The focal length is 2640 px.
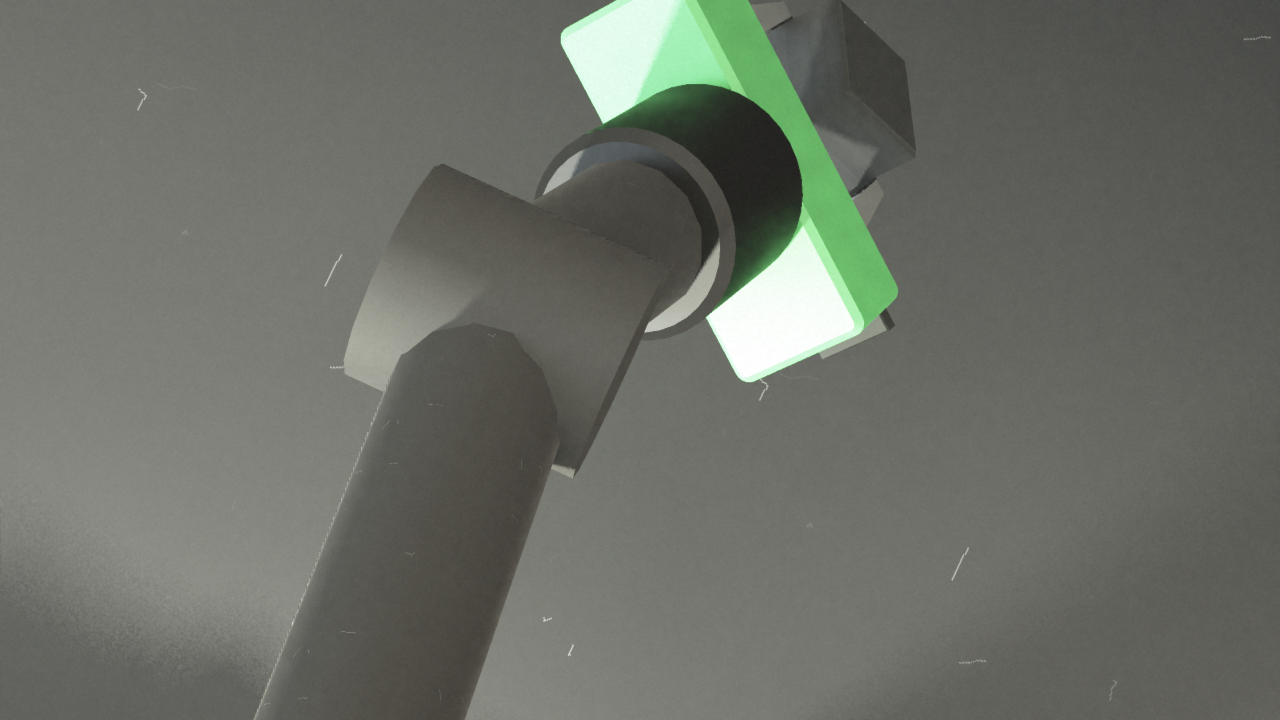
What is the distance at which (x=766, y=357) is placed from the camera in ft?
2.338

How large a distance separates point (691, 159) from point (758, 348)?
8.5 cm

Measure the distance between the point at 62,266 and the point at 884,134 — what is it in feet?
1.308

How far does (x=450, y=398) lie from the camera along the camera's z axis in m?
0.556

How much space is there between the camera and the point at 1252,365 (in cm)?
103.2

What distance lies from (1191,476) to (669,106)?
429 millimetres

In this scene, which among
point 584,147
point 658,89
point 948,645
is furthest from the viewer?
point 948,645

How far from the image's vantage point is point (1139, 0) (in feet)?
3.424

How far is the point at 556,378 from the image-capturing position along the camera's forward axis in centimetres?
56.8

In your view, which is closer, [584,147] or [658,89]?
[584,147]

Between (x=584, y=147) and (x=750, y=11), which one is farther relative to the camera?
(x=750, y=11)

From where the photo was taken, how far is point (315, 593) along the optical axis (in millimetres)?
535

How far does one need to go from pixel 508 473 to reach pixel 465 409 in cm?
1.6

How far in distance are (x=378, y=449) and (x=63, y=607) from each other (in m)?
0.507

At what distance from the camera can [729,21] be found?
0.703m

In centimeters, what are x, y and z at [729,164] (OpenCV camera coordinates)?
(2.2, -4.8, 65.4)

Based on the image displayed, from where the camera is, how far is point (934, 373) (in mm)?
1032

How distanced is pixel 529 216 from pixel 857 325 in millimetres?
146

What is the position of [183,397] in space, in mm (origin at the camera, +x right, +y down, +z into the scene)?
(-178, 15, 1032)

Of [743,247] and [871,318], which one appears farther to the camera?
[871,318]

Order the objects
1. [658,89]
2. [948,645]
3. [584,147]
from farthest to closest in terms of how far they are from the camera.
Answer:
[948,645], [658,89], [584,147]

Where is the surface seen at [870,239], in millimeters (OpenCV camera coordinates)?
(63, -33, 724)

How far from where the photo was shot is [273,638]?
1024 mm
